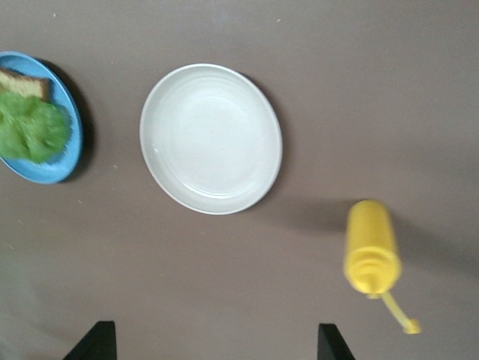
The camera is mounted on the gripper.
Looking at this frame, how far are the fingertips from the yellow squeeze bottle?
Approx. 0.196 metres.

